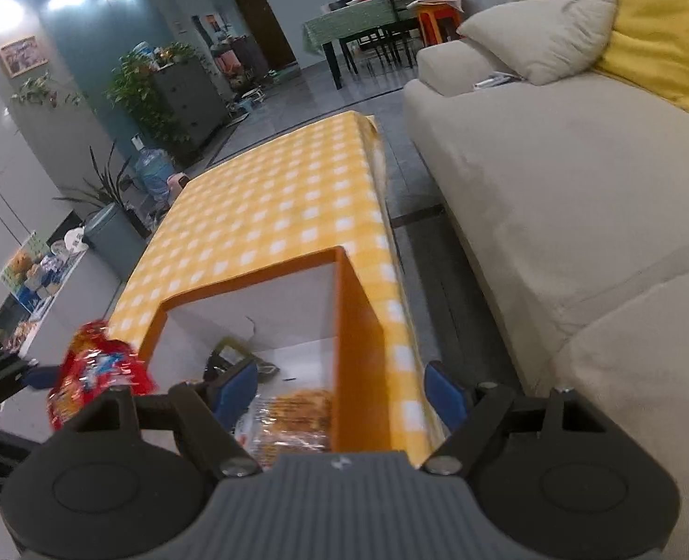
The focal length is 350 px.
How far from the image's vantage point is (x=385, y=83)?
2.603 m

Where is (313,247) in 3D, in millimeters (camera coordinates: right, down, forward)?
(-45, -46, 499)

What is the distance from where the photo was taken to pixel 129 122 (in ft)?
7.645

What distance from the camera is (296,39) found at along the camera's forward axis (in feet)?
13.349

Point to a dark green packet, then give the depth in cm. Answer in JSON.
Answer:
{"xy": [228, 349], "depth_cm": 36.1}

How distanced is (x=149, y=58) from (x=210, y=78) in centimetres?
108.1

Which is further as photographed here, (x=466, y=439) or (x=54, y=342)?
(x=54, y=342)

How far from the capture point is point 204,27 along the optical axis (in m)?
3.980

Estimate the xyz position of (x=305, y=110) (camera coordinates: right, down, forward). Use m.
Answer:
(-0.343, -1.490, 2.813)

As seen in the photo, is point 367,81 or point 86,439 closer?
point 86,439

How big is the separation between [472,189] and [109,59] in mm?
3291

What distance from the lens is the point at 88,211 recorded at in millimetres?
1833

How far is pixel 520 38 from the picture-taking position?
0.652 metres

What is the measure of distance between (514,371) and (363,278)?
47.5 cm

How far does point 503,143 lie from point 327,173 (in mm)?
339

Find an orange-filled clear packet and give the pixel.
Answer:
[296, 417]

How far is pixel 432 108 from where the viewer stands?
80.2 centimetres

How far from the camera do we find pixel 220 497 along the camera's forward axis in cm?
4.6

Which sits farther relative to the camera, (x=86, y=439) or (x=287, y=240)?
(x=287, y=240)
